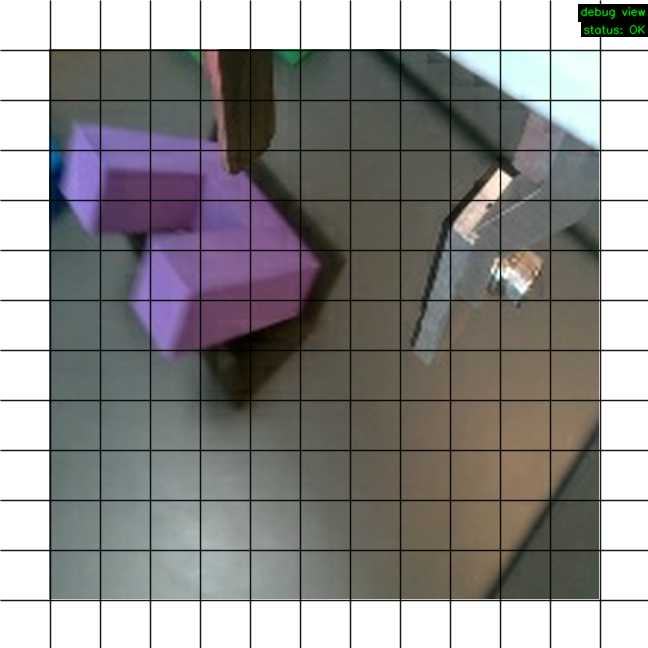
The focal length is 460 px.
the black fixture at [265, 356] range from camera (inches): 10.8
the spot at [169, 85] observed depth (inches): 14.2
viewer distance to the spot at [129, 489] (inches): 9.9
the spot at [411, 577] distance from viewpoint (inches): 9.5
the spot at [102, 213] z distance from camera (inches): 8.8
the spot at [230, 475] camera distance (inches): 10.1
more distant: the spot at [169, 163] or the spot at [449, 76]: spot at [449, 76]
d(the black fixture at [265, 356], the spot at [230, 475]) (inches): 2.2
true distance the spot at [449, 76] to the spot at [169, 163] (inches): 8.7
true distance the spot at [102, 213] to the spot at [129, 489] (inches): 4.5
